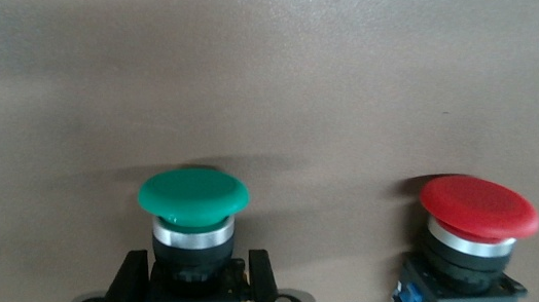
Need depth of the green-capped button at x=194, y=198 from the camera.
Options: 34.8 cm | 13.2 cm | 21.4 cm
13.2 cm

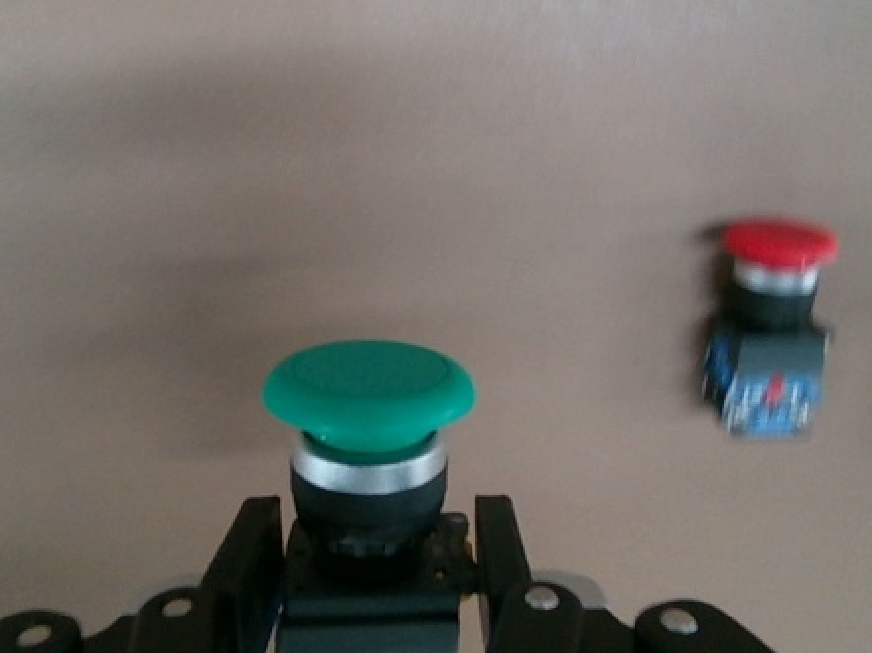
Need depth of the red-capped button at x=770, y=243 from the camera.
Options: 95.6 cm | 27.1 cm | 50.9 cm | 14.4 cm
27.1 cm

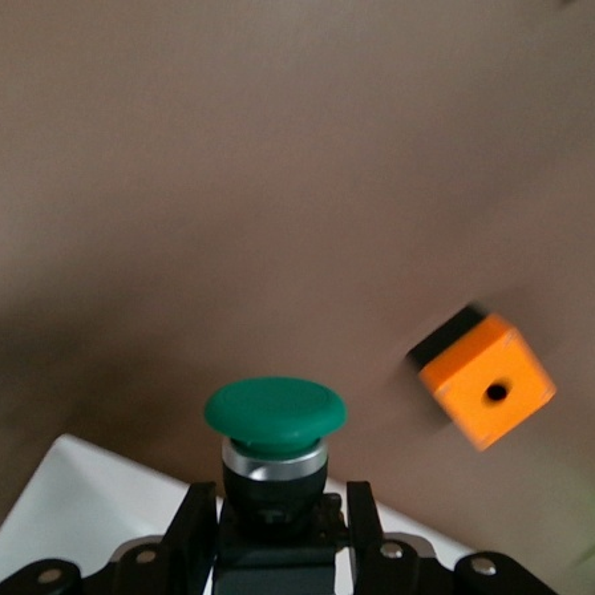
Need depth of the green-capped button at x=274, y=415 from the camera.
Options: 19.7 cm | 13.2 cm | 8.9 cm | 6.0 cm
13.2 cm

